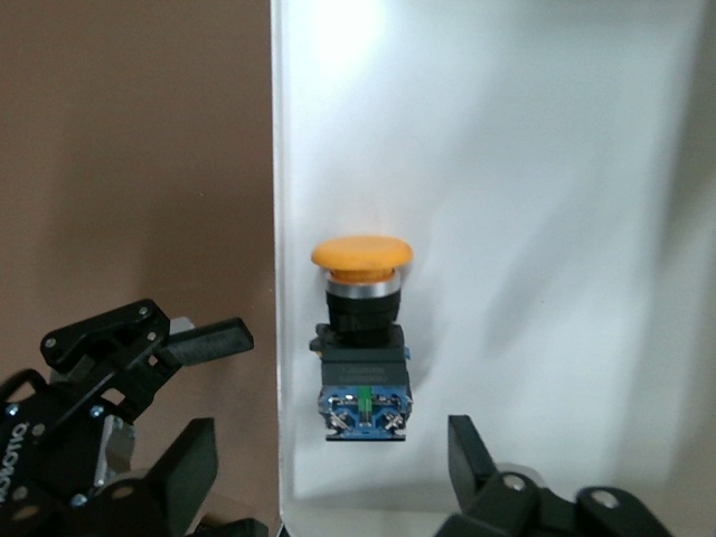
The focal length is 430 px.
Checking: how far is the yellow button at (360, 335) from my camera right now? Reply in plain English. From where the picture was taken, the yellow button at (360, 335) is about 10.6 inches away.
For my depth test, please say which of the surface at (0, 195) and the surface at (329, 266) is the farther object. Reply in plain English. In this photo, of the surface at (0, 195) and the surface at (329, 266), the more distant one is the surface at (0, 195).
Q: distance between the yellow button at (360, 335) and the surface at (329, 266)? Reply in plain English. The real-world distance between the yellow button at (360, 335) and the surface at (329, 266) is approximately 1.8 inches.
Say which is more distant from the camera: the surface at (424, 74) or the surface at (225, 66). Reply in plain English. When the surface at (424, 74) and the surface at (225, 66) are compared by camera distance, the farther is the surface at (225, 66).
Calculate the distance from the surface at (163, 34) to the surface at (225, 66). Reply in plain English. Measured in 3D, the distance from the surface at (163, 34) to the surface at (225, 66) is 2.3 inches.
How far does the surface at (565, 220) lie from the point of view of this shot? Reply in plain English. The distance from the camera to the surface at (565, 220) is 10.9 inches.
